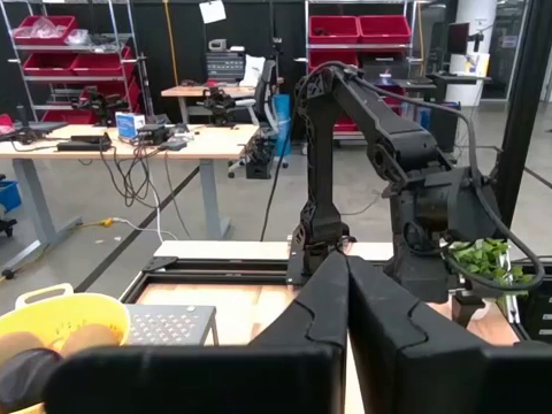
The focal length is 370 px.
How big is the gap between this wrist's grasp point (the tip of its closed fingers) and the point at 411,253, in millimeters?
344

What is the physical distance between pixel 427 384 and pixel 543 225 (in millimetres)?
3394

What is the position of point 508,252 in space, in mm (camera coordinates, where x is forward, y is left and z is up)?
(631, -421, -82)

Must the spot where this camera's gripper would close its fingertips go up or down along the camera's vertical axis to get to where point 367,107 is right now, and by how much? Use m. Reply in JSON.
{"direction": "up", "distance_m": 0.153}

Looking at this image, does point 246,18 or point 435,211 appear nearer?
point 435,211

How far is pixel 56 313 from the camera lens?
426 millimetres

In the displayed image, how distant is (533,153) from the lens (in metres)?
4.345

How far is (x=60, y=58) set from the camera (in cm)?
469.2

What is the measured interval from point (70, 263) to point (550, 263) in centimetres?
264.3

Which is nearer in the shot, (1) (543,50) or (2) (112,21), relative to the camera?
(1) (543,50)

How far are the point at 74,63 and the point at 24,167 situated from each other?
2.634 metres

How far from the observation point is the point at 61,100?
4711 millimetres

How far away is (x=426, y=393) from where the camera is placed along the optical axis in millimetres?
48

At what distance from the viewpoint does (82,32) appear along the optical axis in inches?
181.51

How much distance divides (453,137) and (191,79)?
3.273 meters

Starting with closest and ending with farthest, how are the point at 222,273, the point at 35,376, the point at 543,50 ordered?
the point at 35,376 → the point at 543,50 → the point at 222,273

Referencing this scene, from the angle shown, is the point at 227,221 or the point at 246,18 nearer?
the point at 227,221

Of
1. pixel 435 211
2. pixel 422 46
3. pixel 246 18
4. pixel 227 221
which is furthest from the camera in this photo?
pixel 246 18

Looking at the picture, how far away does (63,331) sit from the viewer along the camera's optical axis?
428 mm

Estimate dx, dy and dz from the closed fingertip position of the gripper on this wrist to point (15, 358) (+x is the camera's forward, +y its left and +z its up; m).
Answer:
(0.215, 0.233, -0.104)

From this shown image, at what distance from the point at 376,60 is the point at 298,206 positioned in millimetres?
2240

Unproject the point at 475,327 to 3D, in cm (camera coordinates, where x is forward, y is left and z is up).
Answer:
(64.0, -36.3, -21.9)

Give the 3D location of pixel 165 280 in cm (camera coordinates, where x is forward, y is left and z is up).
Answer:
(82.8, 23.7, -15.8)

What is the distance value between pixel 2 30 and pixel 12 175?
7.691ft

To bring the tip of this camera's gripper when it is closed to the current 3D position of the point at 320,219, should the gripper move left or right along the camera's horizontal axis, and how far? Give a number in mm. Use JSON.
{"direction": "right", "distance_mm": 67}

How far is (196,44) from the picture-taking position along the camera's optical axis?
186.42 inches

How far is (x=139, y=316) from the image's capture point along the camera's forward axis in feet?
1.622
